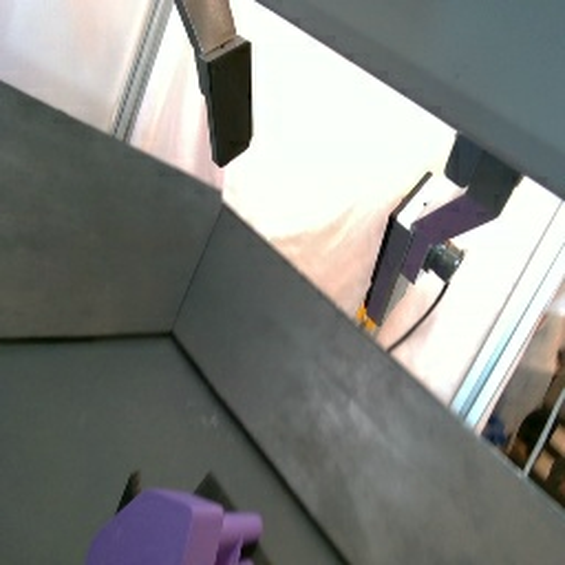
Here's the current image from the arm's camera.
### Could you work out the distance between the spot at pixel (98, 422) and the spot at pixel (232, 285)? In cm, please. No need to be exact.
27 centimetres

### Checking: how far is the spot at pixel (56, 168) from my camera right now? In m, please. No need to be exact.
0.40 metres

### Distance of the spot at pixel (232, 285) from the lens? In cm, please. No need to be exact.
56 centimetres

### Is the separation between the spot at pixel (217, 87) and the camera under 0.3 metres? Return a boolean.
True

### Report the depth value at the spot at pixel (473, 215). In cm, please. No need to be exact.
9 centimetres

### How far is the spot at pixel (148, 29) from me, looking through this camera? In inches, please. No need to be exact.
35 inches

